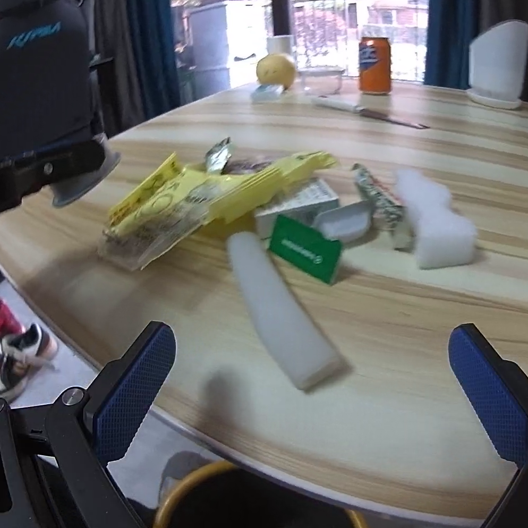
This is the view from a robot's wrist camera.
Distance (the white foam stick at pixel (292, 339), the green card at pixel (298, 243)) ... 63mm
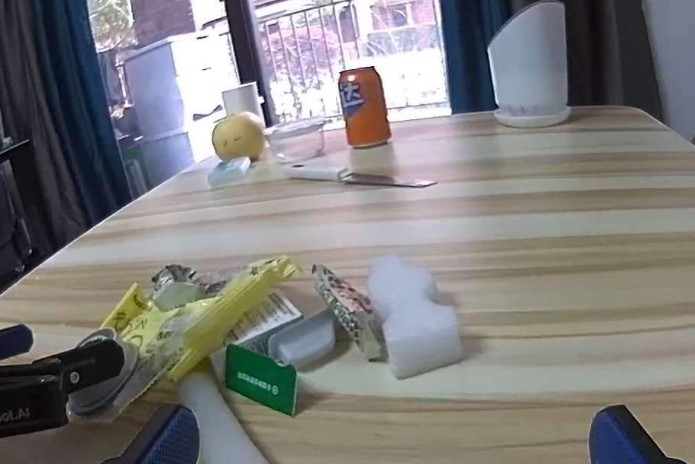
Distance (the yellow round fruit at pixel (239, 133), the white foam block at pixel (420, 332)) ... 566mm
